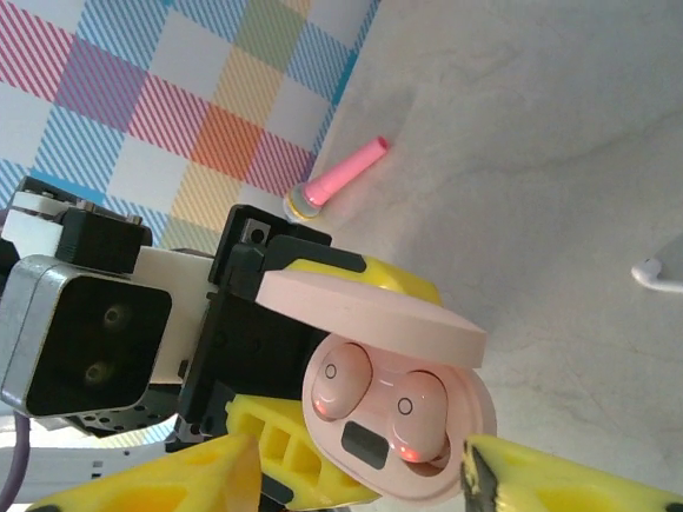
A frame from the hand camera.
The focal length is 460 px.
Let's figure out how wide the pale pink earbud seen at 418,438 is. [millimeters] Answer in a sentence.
The pale pink earbud seen at 418,438 has a width of 14 mm.
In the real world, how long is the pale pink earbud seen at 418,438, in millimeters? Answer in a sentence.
Tip to tip, the pale pink earbud seen at 418,438 measures about 21 mm.
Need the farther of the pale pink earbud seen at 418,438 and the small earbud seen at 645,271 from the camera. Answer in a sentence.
Between the pale pink earbud seen at 418,438 and the small earbud seen at 645,271, the greater distance from the camera belongs to the small earbud.
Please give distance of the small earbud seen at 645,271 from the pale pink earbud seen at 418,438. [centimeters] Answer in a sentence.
Taking depth into account, the small earbud seen at 645,271 and the pale pink earbud seen at 418,438 are 25 cm apart.
